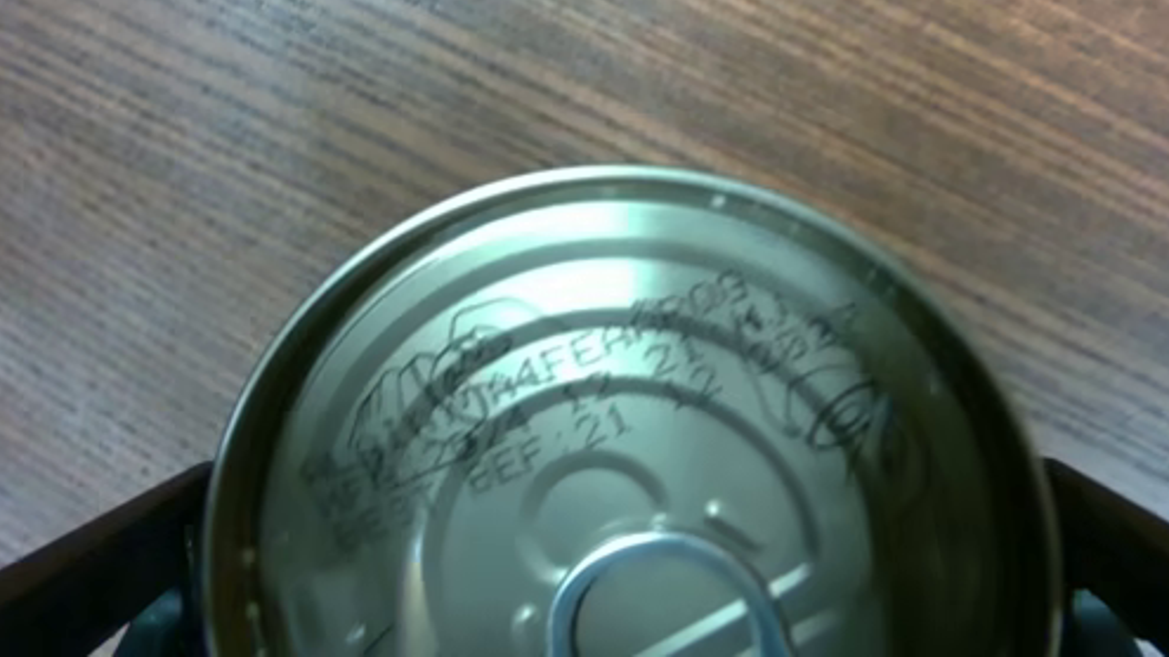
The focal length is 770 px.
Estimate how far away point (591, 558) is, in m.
0.07
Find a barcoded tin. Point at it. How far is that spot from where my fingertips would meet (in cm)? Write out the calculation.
Where the fingertips would meet: at (622, 504), depth ≈ 9.5 cm
Barcoded tin: at (624, 431), depth ≈ 7.5 cm
Ahead = object depth - fingertip depth = 7.5 - 9.5 = -2.0 cm
Right of the fingertips ≈ 0.0 cm
Down from the fingertips ≈ -1.4 cm
Total distance = sqrt(ahead^2 + right^2 + down^2) = sqrt((-2.0)^2 + 0.0^2 + (-1.4)^2) = 2.4 cm
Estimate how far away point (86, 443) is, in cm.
10.6
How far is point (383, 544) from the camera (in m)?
0.08
